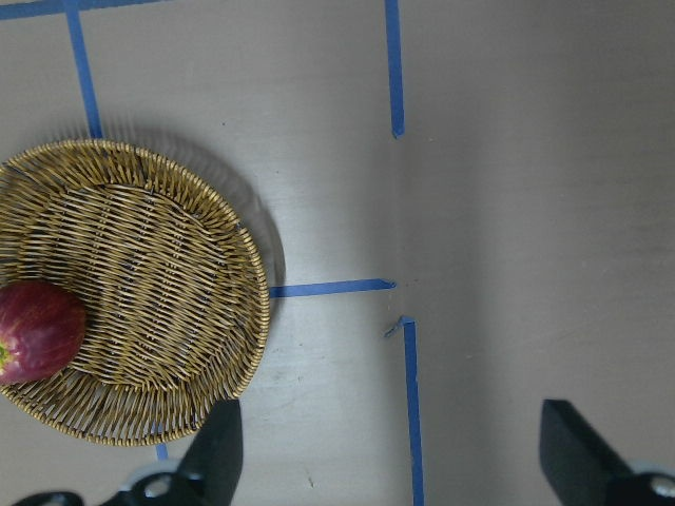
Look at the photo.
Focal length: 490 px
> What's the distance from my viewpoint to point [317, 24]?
0.362 meters
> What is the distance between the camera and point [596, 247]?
0.401 meters
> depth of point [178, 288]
0.408 meters
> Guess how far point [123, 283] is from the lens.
0.406 meters
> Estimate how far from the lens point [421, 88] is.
0.372 meters
